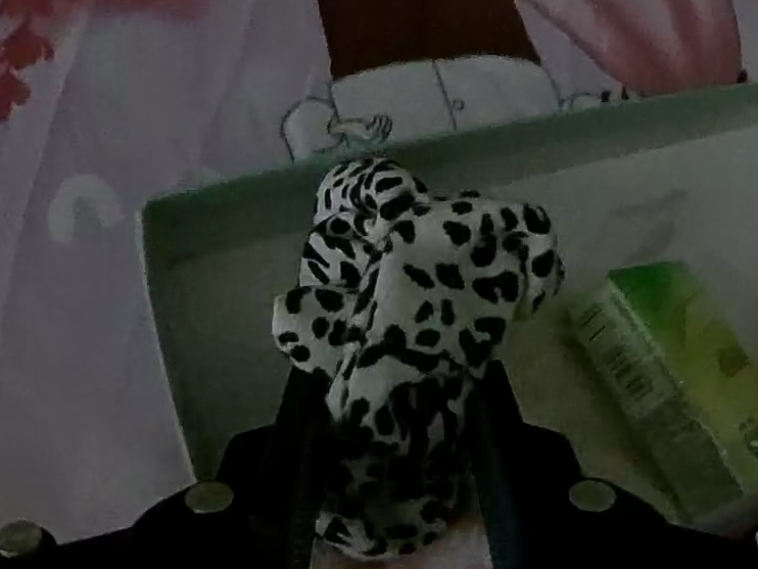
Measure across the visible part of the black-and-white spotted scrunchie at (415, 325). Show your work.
True span: about 3.9 cm
Edges: (272, 315), (474, 393)
Apparent span = sqrt((474 - 272)^2 + (393 - 315)^2) = 217 px
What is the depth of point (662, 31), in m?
0.258
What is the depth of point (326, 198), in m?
0.135
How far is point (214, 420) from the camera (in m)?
0.137
